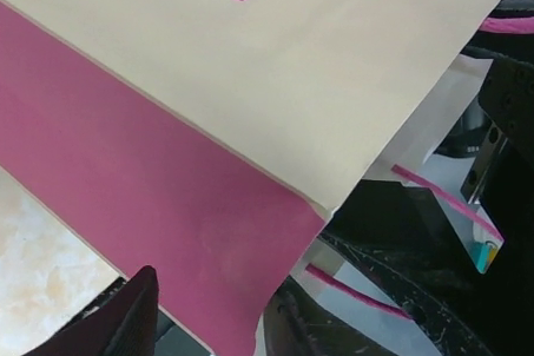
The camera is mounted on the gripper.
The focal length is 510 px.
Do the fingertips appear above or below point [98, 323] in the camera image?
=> above
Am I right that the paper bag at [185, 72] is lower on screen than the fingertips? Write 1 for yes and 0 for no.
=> 0
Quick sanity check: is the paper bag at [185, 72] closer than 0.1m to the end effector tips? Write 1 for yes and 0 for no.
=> 1
